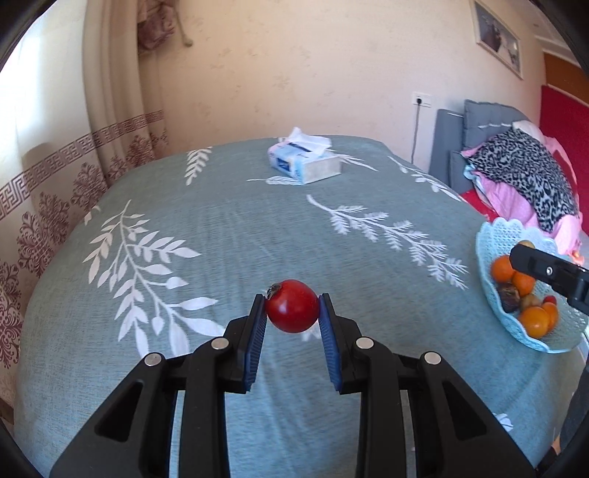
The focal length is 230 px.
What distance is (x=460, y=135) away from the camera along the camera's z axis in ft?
3.736

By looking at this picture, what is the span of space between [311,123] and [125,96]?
919 mm

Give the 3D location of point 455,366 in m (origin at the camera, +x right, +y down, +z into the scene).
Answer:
(0.143, 0.109, 0.138)

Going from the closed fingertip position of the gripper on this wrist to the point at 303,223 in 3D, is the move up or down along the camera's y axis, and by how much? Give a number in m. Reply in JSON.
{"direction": "up", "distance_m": 0.062}

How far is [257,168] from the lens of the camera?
46.2cm

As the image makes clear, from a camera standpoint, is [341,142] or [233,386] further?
[341,142]

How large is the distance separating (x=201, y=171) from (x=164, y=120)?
2.566 ft

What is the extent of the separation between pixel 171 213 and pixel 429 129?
5.392ft

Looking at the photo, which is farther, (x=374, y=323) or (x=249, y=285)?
(x=249, y=285)

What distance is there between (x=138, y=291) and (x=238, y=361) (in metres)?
0.221

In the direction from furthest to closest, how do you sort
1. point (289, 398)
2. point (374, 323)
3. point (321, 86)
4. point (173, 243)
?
point (321, 86)
point (173, 243)
point (374, 323)
point (289, 398)

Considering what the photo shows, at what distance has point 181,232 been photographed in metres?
0.301

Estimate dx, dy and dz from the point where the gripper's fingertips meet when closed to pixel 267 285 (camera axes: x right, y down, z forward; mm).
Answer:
(-26, 9, 99)

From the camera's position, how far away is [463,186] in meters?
1.173

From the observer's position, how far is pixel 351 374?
6.4 centimetres

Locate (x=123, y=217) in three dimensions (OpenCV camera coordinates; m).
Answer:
(-0.310, -0.047, 0.332)

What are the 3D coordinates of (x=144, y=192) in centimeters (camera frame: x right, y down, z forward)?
(-32.1, -10.9, 41.1)

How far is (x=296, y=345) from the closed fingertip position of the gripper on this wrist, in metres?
0.071

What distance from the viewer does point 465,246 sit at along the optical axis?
261 mm

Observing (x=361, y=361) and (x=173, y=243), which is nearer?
(x=361, y=361)

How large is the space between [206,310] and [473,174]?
160.3 centimetres

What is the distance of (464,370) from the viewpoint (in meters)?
0.133

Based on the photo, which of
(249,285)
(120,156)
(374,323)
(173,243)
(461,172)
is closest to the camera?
(374,323)

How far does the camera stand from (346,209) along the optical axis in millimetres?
334

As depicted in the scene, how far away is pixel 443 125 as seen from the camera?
45.39 inches

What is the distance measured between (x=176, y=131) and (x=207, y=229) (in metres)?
0.971

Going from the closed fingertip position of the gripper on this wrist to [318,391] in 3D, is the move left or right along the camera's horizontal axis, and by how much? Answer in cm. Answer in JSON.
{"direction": "right", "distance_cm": 2.0}
